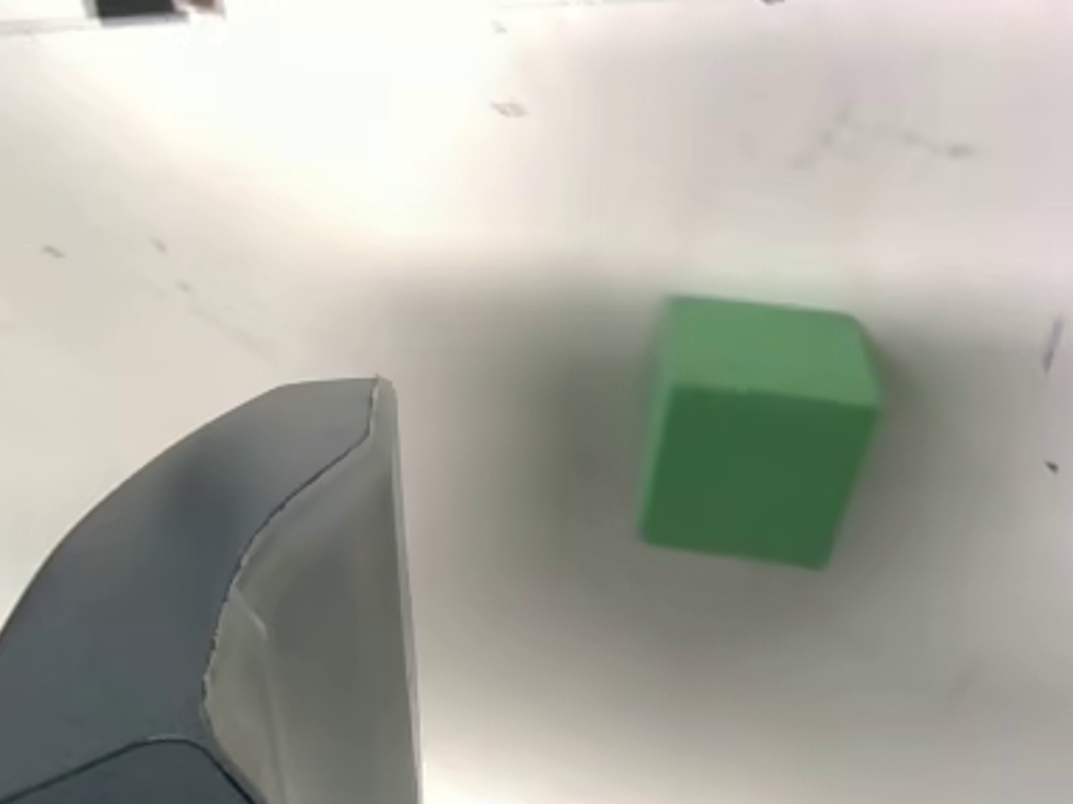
Question: Please work out how wide the green cube is. Answer in centimeters. A rough figure will do.
Answer: 4 cm.

Question: Report the depth value at the green cube. Answer in centimeters. A rough figure will do.
Answer: 21 cm.

